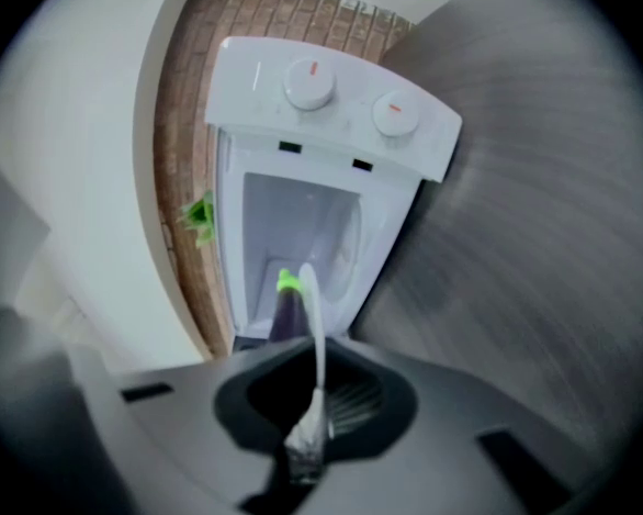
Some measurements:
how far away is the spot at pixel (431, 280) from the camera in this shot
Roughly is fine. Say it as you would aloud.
Seventeen centimetres

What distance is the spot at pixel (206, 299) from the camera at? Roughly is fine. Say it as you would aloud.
Seventy-five centimetres

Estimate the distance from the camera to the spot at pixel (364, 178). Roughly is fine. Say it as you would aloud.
Seventeen centimetres

